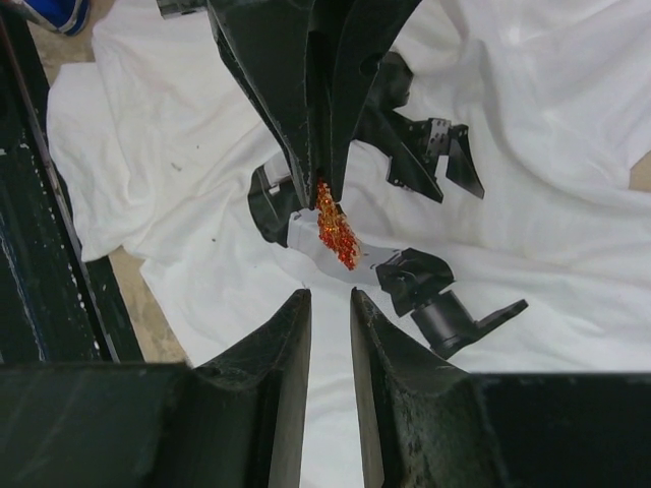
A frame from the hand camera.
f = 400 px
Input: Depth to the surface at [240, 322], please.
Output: 0.346 m.
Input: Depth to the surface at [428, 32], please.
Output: 0.280 m.
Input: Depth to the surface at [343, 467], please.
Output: 0.331 m.
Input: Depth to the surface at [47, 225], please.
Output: 0.392 m.
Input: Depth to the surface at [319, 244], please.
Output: 0.317 m.
